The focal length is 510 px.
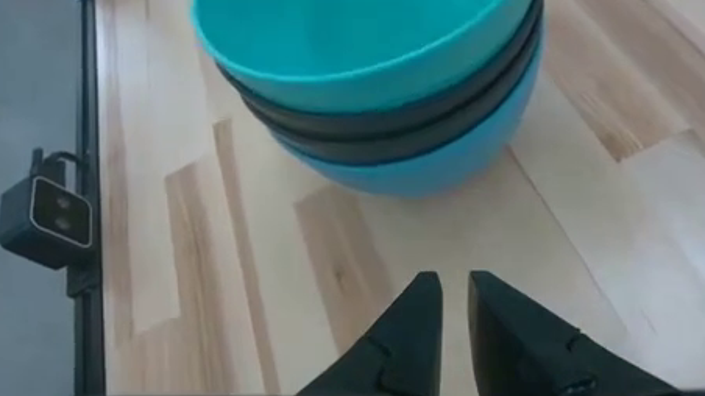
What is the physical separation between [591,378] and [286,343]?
0.24m

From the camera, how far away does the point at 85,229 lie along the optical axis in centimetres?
35.9

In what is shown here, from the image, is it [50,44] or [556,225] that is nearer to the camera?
[556,225]

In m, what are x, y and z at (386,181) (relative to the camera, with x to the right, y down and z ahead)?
(0.015, -0.007, 0.221)

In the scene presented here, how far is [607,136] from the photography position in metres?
0.27

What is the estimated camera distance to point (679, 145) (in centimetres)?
25.2

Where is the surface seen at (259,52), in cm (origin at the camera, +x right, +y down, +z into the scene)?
(-4.5, -7.2, 25.7)

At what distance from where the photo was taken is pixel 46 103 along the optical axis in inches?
19.25

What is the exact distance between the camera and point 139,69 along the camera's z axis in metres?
0.46

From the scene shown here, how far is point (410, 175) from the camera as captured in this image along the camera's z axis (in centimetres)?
21.4

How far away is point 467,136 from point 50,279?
340 mm

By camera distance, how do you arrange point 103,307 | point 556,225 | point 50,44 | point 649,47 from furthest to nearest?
point 50,44
point 103,307
point 649,47
point 556,225

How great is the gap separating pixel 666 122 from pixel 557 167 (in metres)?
0.06

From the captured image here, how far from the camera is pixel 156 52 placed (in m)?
0.47

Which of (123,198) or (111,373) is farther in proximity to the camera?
(123,198)

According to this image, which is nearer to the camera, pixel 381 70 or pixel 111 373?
pixel 381 70

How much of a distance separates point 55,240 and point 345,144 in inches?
9.09

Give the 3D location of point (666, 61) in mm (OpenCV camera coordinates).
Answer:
(183, -80, 278)

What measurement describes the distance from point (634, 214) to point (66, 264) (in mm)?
348

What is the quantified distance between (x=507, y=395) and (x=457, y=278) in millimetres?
188

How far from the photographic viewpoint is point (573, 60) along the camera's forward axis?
30.2cm

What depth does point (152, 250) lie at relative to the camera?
1.154 ft

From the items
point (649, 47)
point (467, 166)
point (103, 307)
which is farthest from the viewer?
point (103, 307)
